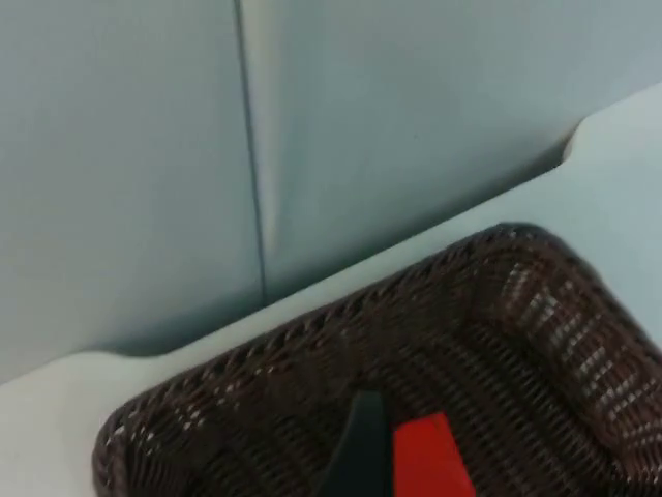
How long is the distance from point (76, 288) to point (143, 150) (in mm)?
101

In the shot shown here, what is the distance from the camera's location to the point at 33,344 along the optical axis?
365 millimetres

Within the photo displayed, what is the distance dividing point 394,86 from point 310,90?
58 mm

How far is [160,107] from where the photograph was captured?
0.269 meters

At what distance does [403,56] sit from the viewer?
0.331 metres

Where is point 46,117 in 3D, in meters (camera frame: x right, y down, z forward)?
(-0.110, -0.054, 0.242)

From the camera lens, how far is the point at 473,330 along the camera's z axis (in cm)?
41.0

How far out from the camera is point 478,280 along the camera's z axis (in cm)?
38.9

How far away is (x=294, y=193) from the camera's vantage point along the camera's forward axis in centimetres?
38.0

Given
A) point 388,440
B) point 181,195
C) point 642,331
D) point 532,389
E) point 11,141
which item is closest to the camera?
point 388,440

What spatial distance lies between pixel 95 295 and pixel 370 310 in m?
0.154

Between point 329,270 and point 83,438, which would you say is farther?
point 329,270

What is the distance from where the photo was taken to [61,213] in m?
0.289

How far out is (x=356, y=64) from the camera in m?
0.315

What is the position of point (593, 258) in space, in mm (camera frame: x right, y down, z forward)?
(185, -1, 460)

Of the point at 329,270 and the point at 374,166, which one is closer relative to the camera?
the point at 374,166

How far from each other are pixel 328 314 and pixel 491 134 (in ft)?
0.660

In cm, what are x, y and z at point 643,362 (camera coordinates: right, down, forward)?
(16.9, 5.6, 35.2)

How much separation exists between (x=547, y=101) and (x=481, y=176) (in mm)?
74

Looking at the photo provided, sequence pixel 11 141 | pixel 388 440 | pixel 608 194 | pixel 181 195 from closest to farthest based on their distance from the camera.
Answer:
pixel 388 440
pixel 11 141
pixel 181 195
pixel 608 194

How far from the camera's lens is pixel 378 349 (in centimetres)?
38.0

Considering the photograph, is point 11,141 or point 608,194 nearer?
point 11,141

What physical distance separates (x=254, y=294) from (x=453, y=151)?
0.174m
